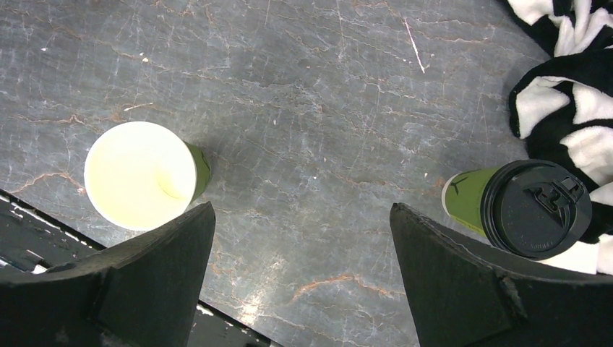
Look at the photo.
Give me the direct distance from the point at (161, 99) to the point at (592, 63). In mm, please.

Close to 456 mm.

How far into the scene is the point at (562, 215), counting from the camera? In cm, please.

Close to 26.6 cm.

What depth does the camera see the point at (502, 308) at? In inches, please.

Somewhere near 2.6 in.

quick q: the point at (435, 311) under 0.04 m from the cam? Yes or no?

No

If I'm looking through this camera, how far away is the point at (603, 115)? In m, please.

The depth is 0.333 m.

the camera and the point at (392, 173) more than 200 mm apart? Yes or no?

Yes

